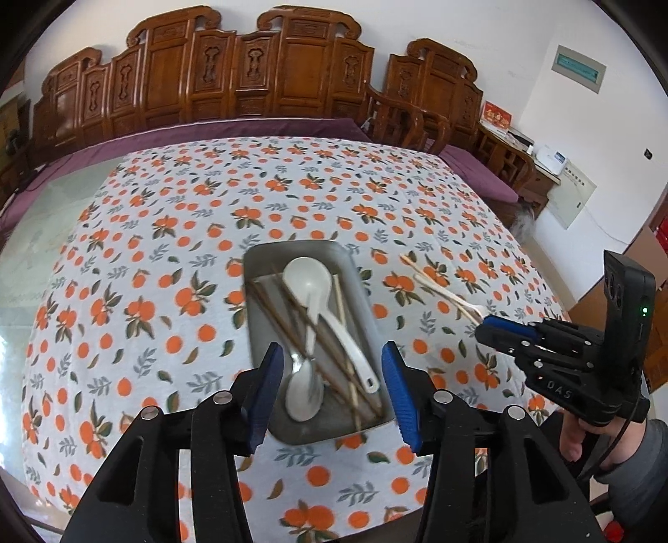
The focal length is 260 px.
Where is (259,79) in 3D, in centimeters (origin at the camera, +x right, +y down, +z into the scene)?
(-36.1, -99.7, 91.5)

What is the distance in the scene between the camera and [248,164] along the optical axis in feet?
1.614

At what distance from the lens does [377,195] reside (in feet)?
1.632

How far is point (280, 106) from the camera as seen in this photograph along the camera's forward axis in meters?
1.037

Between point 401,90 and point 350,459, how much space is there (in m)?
1.592

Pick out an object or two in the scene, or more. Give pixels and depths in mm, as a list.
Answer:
- orange-print white tablecloth [167,234]: 332 mm
- metal spoon [304,393]: 217 mm
- rectangular metal tray [351,269]: 292 mm

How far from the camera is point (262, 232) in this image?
0.369 m

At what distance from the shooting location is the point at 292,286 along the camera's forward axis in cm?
29.0

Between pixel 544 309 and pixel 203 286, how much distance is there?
61.0 centimetres

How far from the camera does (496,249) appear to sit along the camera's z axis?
0.481 metres

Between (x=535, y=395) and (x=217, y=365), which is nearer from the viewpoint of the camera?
(x=217, y=365)

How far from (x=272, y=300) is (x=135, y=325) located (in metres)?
0.177

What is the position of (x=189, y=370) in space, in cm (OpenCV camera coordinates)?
(-15.0, 9.0, 22.7)

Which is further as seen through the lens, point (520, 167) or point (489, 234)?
point (520, 167)

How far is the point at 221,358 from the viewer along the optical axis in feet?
0.800

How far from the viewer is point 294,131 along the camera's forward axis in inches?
37.53

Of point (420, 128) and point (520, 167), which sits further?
point (520, 167)

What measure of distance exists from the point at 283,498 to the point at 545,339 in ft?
0.904
